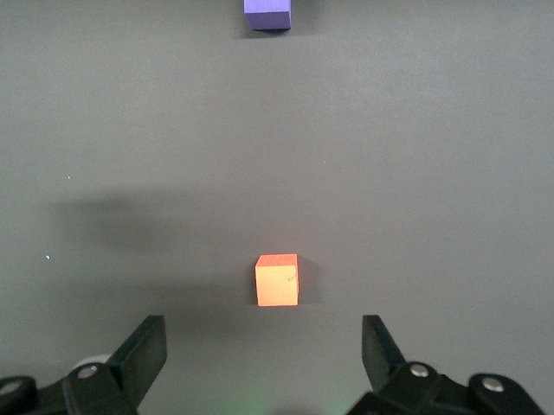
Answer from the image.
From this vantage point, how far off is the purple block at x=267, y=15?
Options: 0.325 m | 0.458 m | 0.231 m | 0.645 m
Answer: 0.458 m
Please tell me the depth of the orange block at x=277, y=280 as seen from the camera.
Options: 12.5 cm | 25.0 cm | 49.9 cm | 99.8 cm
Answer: 49.9 cm
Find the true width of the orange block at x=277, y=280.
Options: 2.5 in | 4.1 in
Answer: 2.5 in
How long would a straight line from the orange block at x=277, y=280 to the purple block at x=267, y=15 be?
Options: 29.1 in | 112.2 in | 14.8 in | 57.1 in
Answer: 14.8 in
